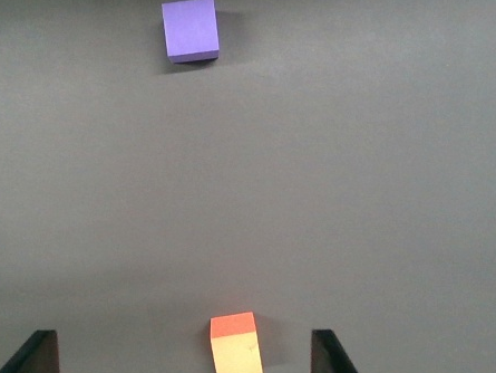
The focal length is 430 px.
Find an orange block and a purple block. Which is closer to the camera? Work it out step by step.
Orange block: at (236, 347), depth ~ 57.0 cm
Purple block: at (190, 29), depth ~ 51.2 cm
Depths: 51.2 < 57.0
Closer to the camera: purple block
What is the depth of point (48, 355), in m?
0.147
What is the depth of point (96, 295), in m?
0.621
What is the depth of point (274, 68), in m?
0.566
